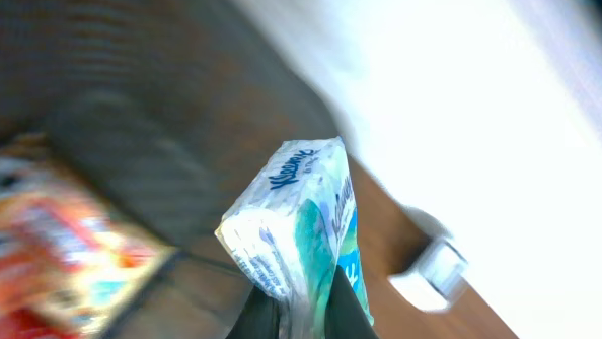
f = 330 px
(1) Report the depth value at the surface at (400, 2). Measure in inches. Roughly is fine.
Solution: It's about 16in away.
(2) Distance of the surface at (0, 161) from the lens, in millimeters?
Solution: Looks like 331mm.
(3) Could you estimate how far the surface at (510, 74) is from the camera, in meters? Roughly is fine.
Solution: I'd say 0.38m.
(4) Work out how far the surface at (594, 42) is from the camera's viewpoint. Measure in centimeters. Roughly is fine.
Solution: Maybe 32cm.
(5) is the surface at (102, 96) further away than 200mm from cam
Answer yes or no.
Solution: yes
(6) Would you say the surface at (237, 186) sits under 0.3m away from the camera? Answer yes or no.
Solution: no
